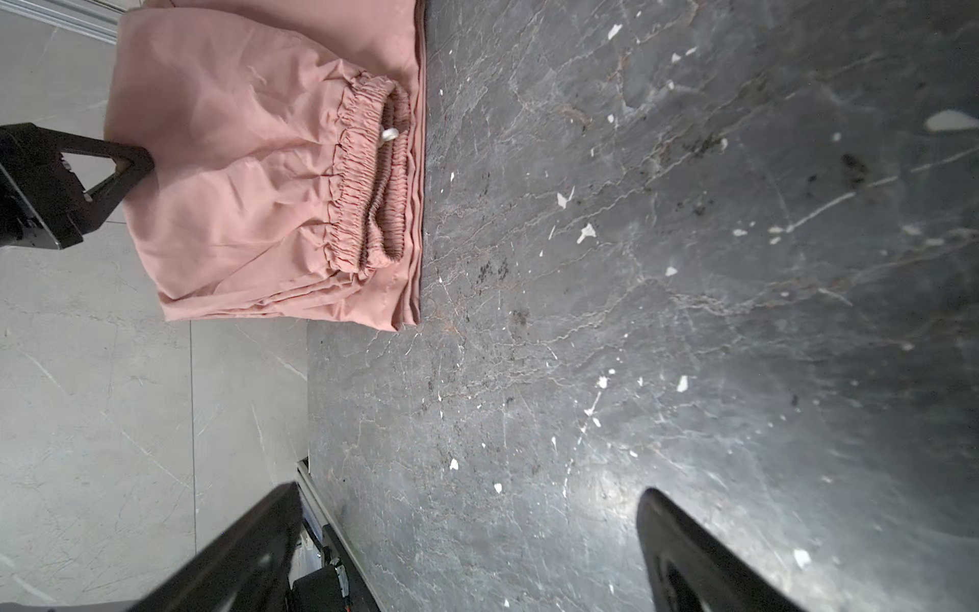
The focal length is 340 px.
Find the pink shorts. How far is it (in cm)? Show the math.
Position in the image: (254, 185)
Edges: (154, 161), (423, 166)
Apparent size = sqrt((423 - 154)^2 + (166 - 161)^2) = 269 px
True size ≈ 23.1 cm
Depth = focal length * true size / apparent size = 340 * 23.1 / 269 = 29.2 cm
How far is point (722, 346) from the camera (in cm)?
13.4
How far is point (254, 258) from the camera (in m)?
0.329
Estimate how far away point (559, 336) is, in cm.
19.5
